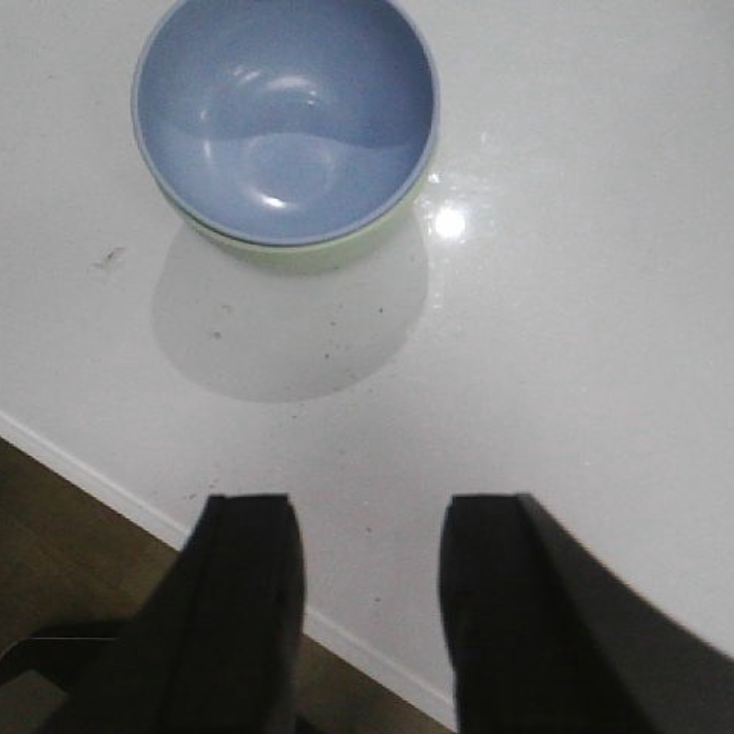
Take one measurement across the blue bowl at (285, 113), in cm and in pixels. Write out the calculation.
Actual size: about 13.2 cm
Edge pixels: (135, 123), (435, 123)
Size in the image = 435 - 135 = 300 px
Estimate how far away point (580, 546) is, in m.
0.097
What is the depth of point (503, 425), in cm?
34.6
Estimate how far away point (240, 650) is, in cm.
8.2
